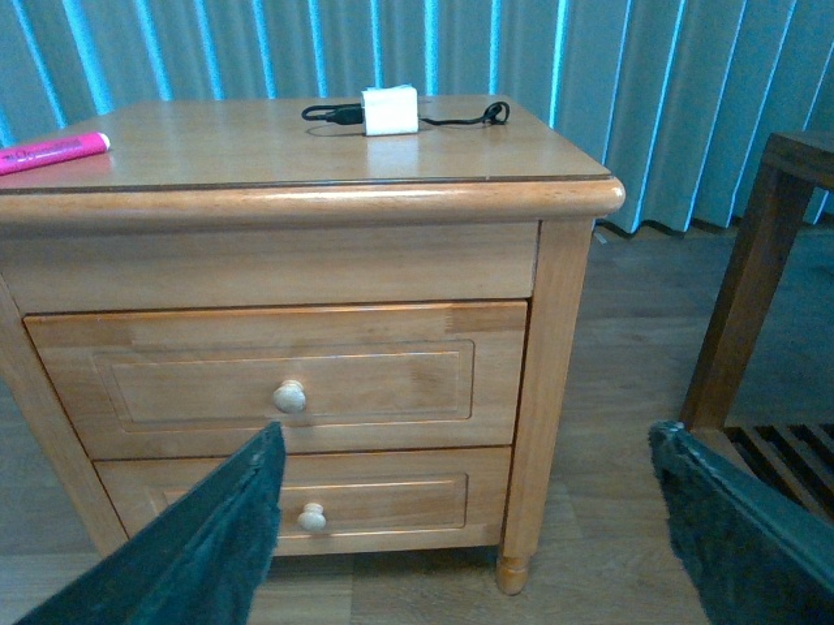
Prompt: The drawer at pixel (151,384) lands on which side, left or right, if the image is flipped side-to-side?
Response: Right

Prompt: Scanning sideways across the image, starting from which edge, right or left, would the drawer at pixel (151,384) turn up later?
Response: Right

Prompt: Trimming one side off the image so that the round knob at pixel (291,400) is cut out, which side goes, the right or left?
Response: Left

